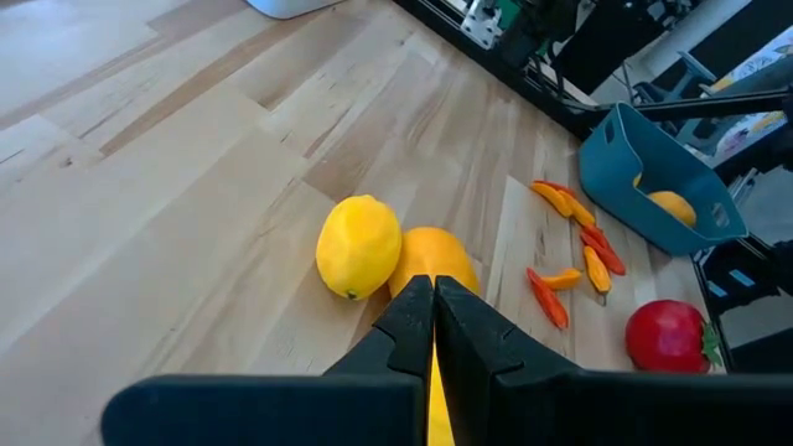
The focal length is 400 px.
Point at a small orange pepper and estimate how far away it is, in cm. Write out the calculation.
Location: (543, 190)
Opposite edges: (536, 182), (571, 213)
Apparent span = sqrt((571 - 536)^2 + (213 - 182)^2) = 47 px
True span ≈ 5.2 cm
Distance from the camera = focal length * true span / apparent span = 400 * 5.2 / 47 = 44.3 cm
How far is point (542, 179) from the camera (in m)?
0.472
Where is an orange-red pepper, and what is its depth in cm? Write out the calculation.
Location: (607, 254)
Opposite edges: (583, 233), (624, 273)
Apparent span = sqrt((624 - 583)^2 + (273 - 233)^2) = 57 px
True span ≈ 5.8 cm
Distance from the camera = focal length * true span / apparent span = 400 * 5.8 / 57 = 40.7 cm
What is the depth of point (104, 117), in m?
0.245
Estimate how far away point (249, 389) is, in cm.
3.5
